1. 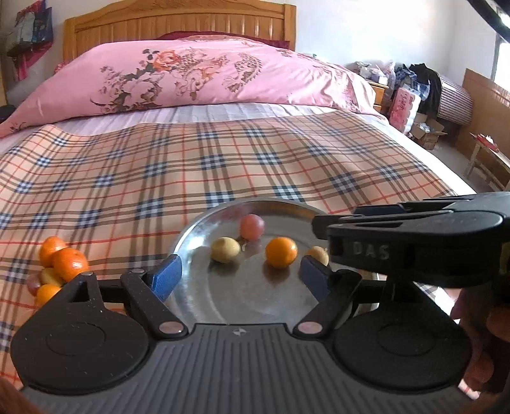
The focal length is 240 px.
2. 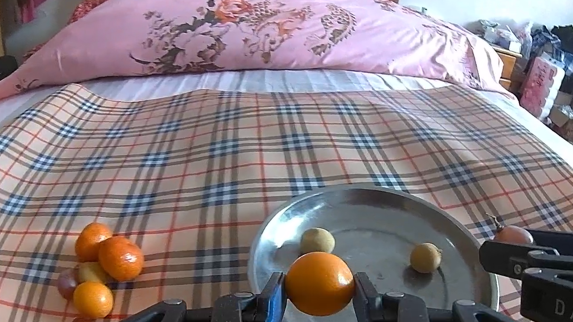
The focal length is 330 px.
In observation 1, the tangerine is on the left.
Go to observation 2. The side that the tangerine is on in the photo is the left.
